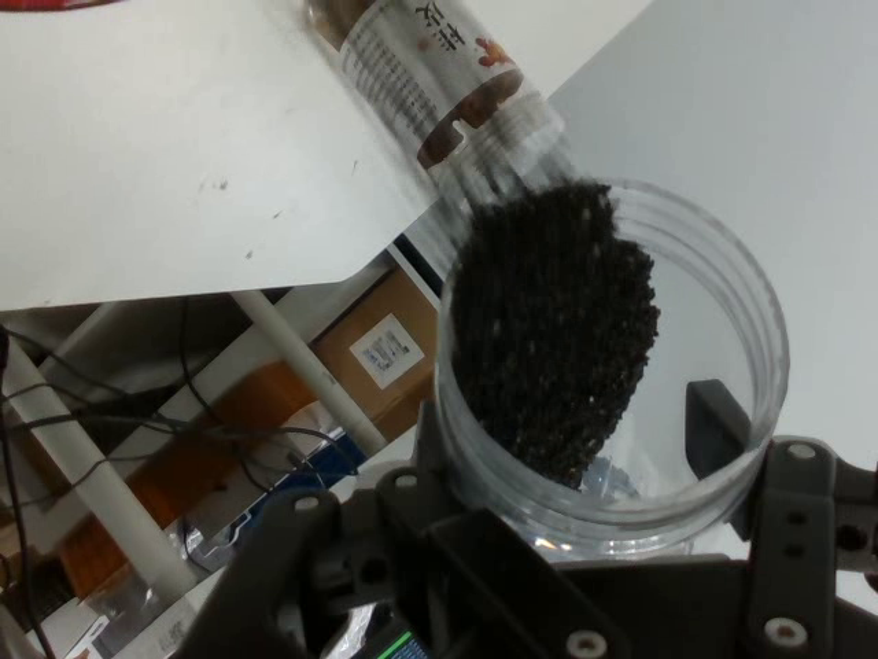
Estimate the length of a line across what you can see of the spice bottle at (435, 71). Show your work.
Real span ≈ 6.0 cm
Opposite edges: (380, 116), (486, 31)
Span in the image = √((486 - 380)² + (116 - 31)²) = 136 px
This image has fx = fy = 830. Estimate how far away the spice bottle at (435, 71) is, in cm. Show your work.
Distance = focal length × real span / span in the image = 830 × 6.0 / 136 = 36.6 cm
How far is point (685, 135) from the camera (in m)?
0.92
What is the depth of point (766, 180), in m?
0.89
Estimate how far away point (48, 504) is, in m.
1.44
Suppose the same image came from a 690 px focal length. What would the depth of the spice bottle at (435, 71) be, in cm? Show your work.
Distance = focal length × real span / span in the image = 690 × 6.0 / 136 = 30.4 cm
